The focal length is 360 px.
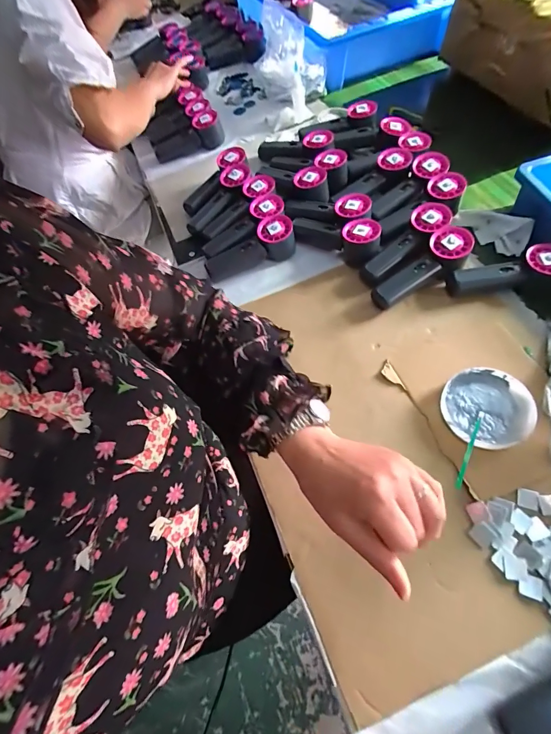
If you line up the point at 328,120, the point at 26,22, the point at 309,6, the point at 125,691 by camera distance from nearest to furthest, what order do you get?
the point at 125,691
the point at 26,22
the point at 328,120
the point at 309,6

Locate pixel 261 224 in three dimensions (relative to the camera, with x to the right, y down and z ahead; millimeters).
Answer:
(-24, -236, 603)

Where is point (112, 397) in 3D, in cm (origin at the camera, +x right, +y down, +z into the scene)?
(-9.8, 1.9, 22.0)

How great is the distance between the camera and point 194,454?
0.865 ft

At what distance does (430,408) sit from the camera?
46.4 cm

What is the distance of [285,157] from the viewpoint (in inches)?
28.03

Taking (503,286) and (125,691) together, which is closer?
(125,691)

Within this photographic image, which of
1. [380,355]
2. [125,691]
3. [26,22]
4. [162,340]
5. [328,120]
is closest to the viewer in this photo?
[125,691]

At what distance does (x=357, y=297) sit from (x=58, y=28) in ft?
2.106

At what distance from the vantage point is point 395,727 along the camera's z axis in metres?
0.328

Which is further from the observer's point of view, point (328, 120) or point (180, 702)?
point (180, 702)

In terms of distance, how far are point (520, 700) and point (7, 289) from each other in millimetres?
498

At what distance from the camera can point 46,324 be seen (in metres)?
0.207

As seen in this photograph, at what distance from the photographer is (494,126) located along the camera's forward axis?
0.759 m

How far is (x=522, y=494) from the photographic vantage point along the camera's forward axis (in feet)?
1.325

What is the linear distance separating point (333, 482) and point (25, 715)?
0.705 feet

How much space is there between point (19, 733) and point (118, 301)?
248 millimetres

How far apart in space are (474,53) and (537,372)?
0.796 m

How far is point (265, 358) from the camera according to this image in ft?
1.172

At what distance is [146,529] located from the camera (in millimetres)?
229

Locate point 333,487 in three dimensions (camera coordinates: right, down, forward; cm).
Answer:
(4.7, 9.7, 29.3)

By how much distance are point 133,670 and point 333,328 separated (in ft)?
1.463
